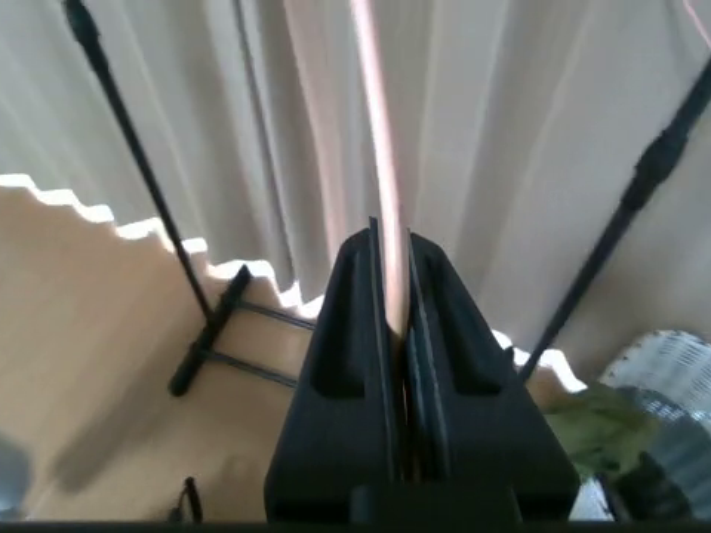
Along the viewing direction, how far away is pixel (495, 237)? In metres, please.

1.009 m

Along the viewing direction, how far away is pixel (77, 162)? In metres, please.

1.196 m

Along the viewing direction, how far away is pixel (533, 147)? In metres, please.

0.794 m

Along the viewing direction, how far away is pixel (182, 216)? In metres, please.

1.240 m

Along the viewing direction, how far away is pixel (172, 293)? In metres, please.

1.302 m

